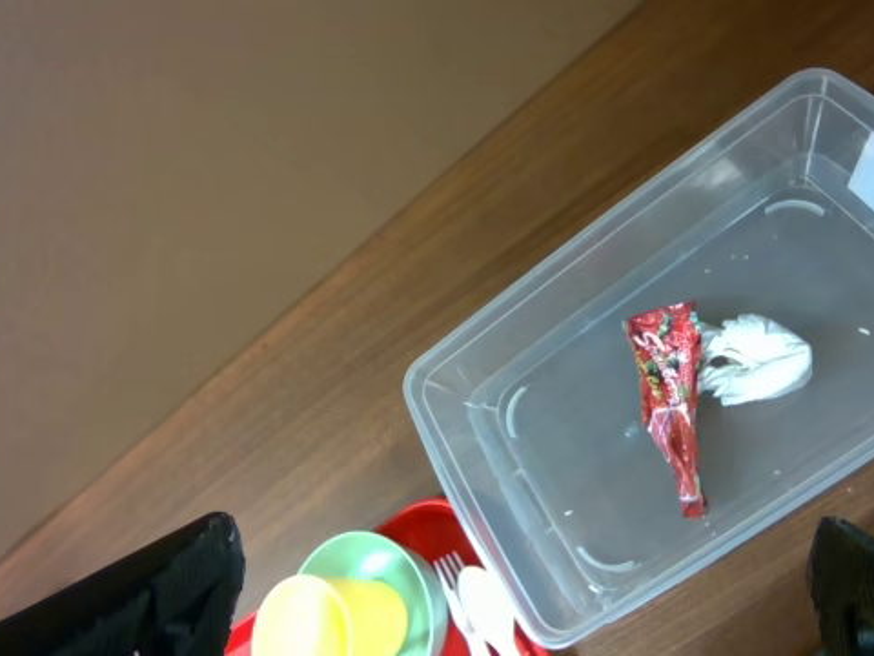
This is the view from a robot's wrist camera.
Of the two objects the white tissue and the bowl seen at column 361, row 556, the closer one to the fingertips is the white tissue.
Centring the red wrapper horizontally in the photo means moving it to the left.
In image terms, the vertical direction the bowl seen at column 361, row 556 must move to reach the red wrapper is up.
